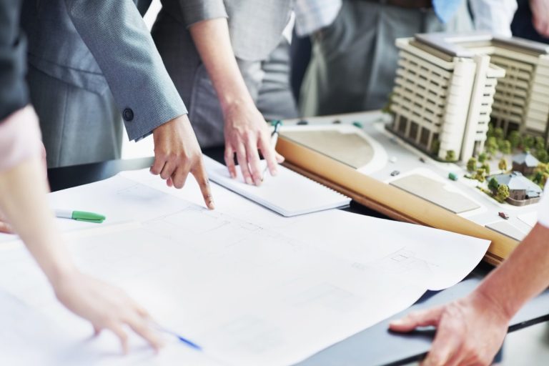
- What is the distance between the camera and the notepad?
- Estimated at 184 centimetres.
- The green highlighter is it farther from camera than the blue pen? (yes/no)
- Yes.
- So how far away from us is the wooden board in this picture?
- I'd estimate 181 centimetres.
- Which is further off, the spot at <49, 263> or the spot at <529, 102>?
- The farther one is the spot at <529, 102>.
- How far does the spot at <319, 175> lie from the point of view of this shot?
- Close to 195 centimetres.
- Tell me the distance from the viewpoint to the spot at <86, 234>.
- It's roughly 162 centimetres from the lens.
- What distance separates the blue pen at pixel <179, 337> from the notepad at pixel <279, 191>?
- About 51 centimetres.
